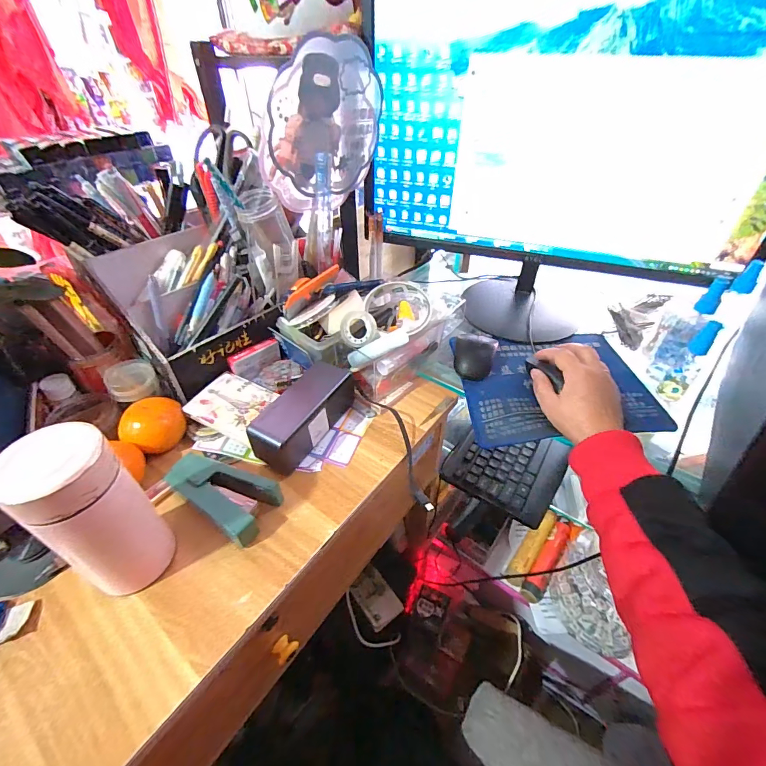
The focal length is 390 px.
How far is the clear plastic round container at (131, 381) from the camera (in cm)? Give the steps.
Edge pixels: (105, 387), (156, 373)
Real span ≈ 6.2 cm
Apparent span = √((156 - 105)² + (387 - 373)²) = 53 px
Depth = focal length × real span / apparent span = 390 × 6.2 / 53 = 45.6 cm
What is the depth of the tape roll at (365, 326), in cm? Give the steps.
Edge pixels: (339, 330), (378, 330)
Real span ≈ 4.7 cm
Apparent span = 378 - 339 = 39 px
Depth = focal length × real span / apparent span = 390 × 4.7 / 39 = 47.0 cm
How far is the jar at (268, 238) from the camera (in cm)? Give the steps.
Edge pixels: (254, 189), (282, 301)
Real span ≈ 14.2 cm
Apparent span = √((282 - 254)² + (301 - 189)²) = 115 px
Depth = focal length × real span / apparent span = 390 × 14.2 / 115 = 48.2 cm
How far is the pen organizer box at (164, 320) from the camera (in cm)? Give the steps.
Edge pixels: (73, 259), (182, 402)
Real span ≈ 22.6 cm
Apparent span = √((182 - 73)² + (402 - 259)²) = 180 px
Depth = focal length × real span / apparent span = 390 × 22.6 / 180 = 49.0 cm
